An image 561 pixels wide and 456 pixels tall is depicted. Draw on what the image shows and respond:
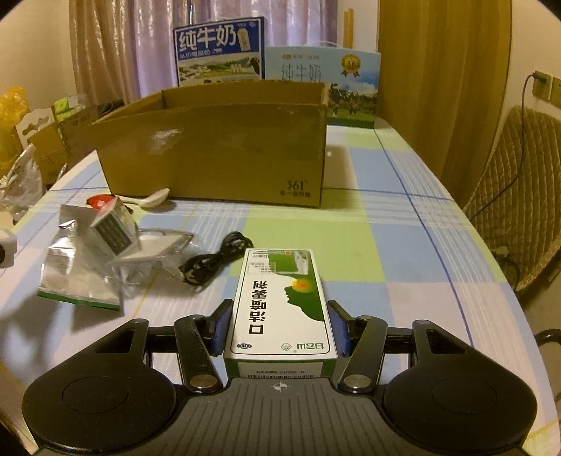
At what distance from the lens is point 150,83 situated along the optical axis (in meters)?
1.319

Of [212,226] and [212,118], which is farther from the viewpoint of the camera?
[212,226]

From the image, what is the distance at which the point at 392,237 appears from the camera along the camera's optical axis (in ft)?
0.930

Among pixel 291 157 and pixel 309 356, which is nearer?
pixel 309 356

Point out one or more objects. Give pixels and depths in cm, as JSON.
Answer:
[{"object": "counter", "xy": [403, 253], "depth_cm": 26.3}, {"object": "green-and-white medicine box", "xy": [280, 298], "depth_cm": 13.5}]

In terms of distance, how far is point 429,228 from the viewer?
295mm

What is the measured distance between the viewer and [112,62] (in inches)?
46.93

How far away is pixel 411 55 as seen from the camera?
21.50 inches

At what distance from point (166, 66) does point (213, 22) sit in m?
1.141

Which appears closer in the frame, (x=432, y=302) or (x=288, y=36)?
(x=432, y=302)

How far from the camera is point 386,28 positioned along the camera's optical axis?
505 mm

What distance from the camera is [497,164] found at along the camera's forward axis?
1.941 feet

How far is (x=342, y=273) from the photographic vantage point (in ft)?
0.801

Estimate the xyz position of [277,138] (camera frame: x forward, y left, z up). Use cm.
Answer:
(27.3, 0.1, 11.4)

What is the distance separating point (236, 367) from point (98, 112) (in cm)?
165.9

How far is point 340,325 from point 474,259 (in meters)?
0.249

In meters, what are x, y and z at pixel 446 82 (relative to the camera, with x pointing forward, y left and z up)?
(0.576, -0.518, 0.493)

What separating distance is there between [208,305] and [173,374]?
69 mm
